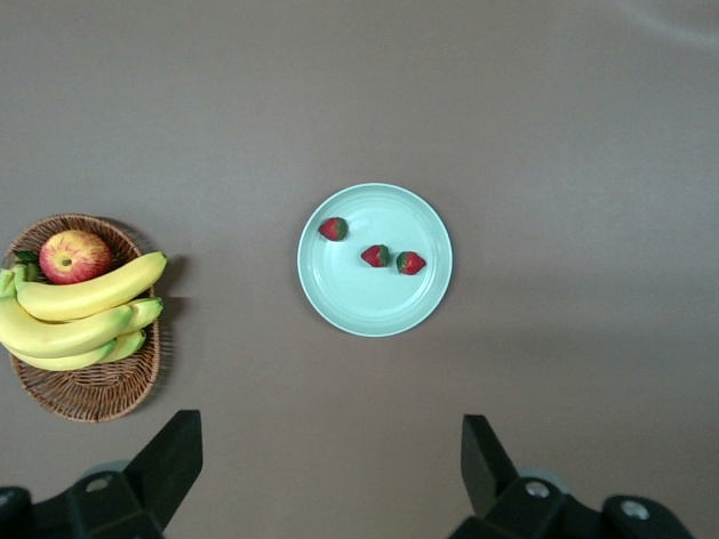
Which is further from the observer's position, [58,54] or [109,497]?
[58,54]

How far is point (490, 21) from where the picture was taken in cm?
56.6

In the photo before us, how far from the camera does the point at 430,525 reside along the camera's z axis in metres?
0.627

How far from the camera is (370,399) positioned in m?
0.613

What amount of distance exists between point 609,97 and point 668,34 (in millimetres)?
103

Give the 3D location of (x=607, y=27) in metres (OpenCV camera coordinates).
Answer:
(0.317, -0.309, 0.563)

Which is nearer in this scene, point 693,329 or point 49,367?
point 49,367

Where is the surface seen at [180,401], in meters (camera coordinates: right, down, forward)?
(-0.253, 0.186, 0.621)

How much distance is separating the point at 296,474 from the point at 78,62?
63.4 centimetres

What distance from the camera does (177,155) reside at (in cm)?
59.1

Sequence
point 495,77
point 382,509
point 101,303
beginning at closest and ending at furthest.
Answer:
point 101,303 < point 495,77 < point 382,509

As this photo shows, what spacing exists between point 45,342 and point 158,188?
0.758 ft

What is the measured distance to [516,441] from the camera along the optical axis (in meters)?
0.612

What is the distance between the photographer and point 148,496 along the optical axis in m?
0.114

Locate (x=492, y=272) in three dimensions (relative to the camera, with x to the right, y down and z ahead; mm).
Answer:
(178, 4, 594)

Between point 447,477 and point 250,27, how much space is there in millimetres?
665

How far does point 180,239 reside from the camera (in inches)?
23.69

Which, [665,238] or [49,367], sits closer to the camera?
[49,367]

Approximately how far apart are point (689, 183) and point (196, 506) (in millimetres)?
815

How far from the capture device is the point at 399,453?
619 millimetres

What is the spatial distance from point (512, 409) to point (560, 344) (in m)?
0.111

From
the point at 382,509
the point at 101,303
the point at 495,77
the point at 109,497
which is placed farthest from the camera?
the point at 382,509

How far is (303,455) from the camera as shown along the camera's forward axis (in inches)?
24.53
